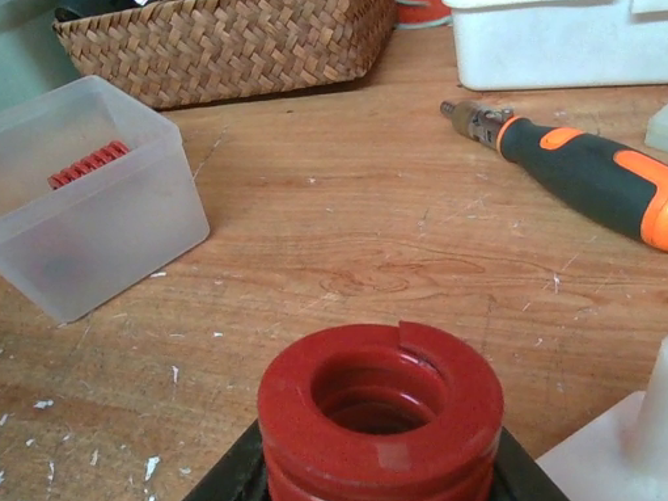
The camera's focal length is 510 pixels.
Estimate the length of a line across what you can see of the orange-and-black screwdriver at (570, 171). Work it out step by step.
Physical span ≈ 3.3 cm
Opposite edges: (559, 195), (589, 134)
Span in pixels = √((589 - 559)² + (195 - 134)²) = 68 px
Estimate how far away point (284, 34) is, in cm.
38.4
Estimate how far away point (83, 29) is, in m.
0.407
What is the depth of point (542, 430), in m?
0.184
